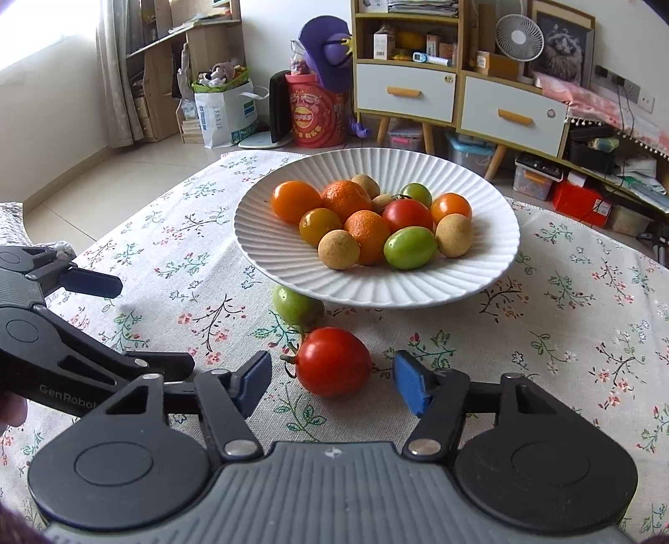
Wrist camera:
Query: how wide the green tomato at (409, 248) is (inches)?
Result: 1.3
Query: the large orange mandarin at (342, 197) vs the green tomato at (409, 248), which is further away
Result: large orange mandarin
Query: Of the white ribbed plate and the red bucket, which is a longer way from the camera?
Result: red bucket
